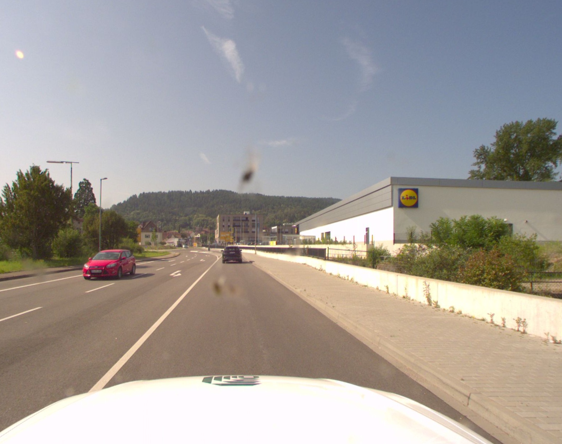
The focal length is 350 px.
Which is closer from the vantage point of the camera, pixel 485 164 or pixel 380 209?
pixel 380 209

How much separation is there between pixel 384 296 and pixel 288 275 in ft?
28.2

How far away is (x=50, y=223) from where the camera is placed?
26.0 m

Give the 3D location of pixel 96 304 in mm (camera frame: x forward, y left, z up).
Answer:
(8678, 5044, -2212)

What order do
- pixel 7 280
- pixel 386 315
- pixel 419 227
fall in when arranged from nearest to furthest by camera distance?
pixel 386 315
pixel 7 280
pixel 419 227

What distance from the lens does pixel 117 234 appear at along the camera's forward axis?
138ft

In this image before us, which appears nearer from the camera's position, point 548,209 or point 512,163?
point 548,209

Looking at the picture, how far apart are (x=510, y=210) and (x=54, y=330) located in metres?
43.1

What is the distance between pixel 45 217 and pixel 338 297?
2609 centimetres

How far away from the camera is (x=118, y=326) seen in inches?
250

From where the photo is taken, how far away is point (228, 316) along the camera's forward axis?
25.0 feet

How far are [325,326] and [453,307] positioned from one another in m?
2.93

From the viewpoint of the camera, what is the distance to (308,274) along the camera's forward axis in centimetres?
1854

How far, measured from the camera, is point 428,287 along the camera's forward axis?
354 inches

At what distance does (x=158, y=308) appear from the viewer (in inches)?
333

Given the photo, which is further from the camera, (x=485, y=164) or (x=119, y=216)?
(x=485, y=164)

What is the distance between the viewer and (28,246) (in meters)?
25.8

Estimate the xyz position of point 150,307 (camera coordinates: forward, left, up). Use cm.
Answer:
(848, 340, -219)

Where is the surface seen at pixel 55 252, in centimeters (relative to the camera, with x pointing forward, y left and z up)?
(3006, 2153, -285)

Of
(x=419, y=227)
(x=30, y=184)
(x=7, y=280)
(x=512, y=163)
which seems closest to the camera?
(x=7, y=280)

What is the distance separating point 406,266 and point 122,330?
8.95 m

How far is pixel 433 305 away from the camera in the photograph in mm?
8655

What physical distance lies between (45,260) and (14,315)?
2367cm
